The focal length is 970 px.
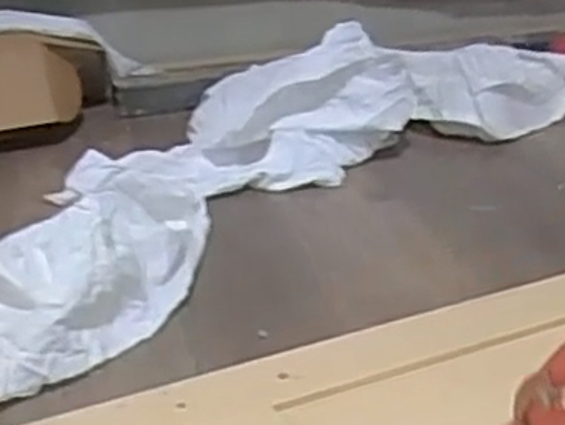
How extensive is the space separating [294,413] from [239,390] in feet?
0.126

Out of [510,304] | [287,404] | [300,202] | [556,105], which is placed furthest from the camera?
[556,105]

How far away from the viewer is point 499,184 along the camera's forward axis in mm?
912

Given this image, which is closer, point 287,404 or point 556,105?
point 287,404

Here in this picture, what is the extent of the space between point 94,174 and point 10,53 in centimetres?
35.6

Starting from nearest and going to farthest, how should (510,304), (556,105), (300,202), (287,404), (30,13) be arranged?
(287,404)
(510,304)
(300,202)
(556,105)
(30,13)

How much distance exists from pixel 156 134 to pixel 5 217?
0.727 ft

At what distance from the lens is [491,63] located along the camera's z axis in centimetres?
108.4

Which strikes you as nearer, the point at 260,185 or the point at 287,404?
the point at 287,404

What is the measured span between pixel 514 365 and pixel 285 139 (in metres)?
0.406

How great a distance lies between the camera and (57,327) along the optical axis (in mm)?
609

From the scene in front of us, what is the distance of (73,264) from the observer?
63.9cm

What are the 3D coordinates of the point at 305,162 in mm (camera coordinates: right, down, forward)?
(22, -48, 925)

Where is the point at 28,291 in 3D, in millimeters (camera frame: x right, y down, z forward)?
(-171, 53, 664)

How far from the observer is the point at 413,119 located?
1041 mm

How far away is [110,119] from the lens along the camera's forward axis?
1.203 metres

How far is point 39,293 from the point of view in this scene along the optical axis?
65.9cm

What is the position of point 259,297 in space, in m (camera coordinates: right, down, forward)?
(-0.017, 0.061, 0.706)

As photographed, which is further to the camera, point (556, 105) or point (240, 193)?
point (556, 105)

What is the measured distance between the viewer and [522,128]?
41.57 inches

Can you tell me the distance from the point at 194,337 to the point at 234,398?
0.365ft

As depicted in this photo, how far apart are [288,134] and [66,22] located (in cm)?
56.9

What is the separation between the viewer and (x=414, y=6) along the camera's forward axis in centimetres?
147.9
